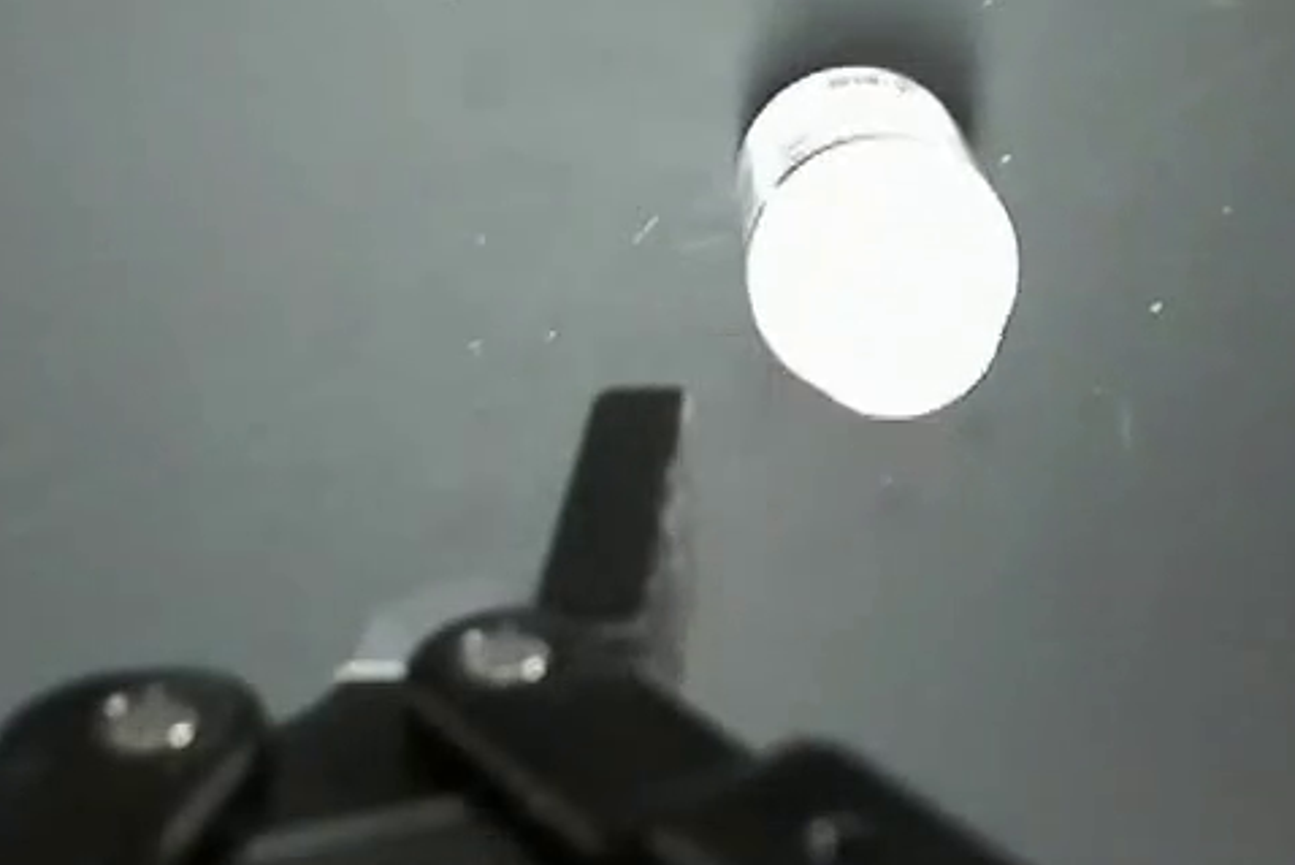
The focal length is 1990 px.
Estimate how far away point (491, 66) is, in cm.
46.8
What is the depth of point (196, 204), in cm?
47.1
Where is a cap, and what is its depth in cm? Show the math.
Pixel: (887, 283)
Endpoints: (883, 136), (883, 418)
Span in the image = 418 - 136 = 282 px
True span ≈ 5.8 cm
Distance from the camera = focal length * true span / span in the image = 1990 * 5.8 / 282 = 40.9 cm
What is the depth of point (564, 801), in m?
0.10
